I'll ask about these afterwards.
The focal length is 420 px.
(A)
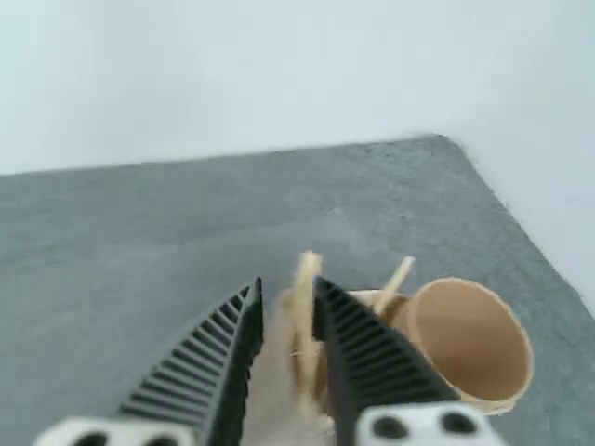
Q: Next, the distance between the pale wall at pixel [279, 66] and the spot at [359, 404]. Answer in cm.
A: 43.2 cm
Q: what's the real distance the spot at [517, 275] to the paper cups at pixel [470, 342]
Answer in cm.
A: 32.1 cm
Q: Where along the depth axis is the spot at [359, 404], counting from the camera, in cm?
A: 8.2 cm
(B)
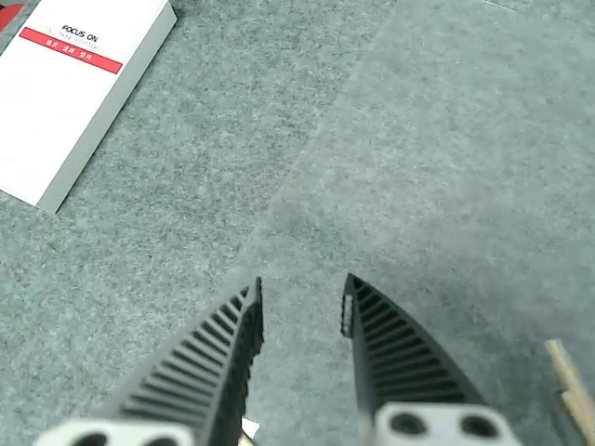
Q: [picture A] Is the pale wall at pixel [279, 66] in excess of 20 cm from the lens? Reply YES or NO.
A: YES
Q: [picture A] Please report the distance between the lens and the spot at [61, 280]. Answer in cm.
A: 35.5 cm
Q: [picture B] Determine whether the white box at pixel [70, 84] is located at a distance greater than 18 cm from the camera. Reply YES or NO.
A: YES
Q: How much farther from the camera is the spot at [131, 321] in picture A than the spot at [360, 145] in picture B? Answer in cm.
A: 5.9 cm
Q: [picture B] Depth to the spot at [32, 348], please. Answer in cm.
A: 27.6 cm
